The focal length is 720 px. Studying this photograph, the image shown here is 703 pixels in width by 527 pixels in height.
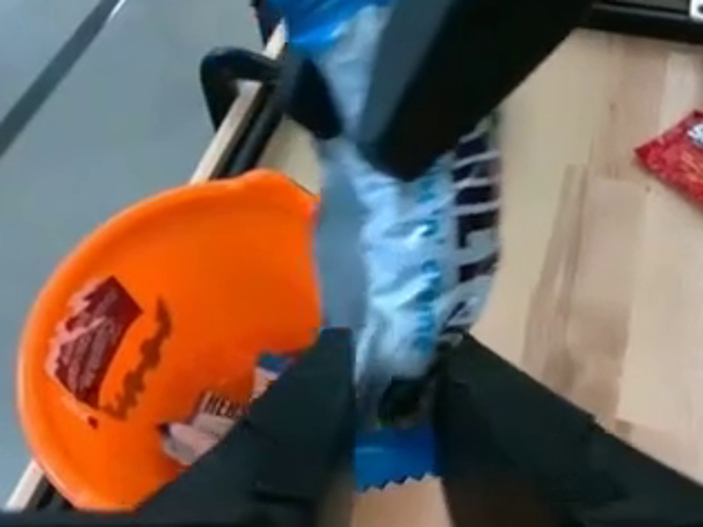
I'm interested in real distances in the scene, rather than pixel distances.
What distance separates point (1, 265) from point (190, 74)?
67.3 centimetres

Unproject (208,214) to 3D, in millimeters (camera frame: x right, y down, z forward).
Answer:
(-72, -25, 359)

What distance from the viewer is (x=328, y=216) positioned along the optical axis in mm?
105

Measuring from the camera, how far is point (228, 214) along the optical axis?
0.36 meters

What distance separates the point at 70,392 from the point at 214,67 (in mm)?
316

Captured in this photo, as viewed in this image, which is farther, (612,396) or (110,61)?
(110,61)

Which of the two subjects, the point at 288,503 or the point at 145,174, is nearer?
the point at 288,503

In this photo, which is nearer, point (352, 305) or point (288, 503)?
point (288, 503)

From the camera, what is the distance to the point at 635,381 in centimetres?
42.4

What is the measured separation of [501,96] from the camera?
0.300ft

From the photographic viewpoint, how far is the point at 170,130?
1.74 meters

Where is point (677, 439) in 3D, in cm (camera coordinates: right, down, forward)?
(17.9, 9.6, 40.5)

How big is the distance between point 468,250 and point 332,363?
0.078 feet

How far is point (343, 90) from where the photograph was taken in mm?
91

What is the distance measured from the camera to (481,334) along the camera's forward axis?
0.45 meters

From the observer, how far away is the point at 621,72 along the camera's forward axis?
1.831 ft

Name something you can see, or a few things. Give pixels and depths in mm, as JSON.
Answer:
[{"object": "blue-and-white candy bar", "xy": [414, 252], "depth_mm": 95}, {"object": "orange basket", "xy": [165, 341], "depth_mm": 401}]
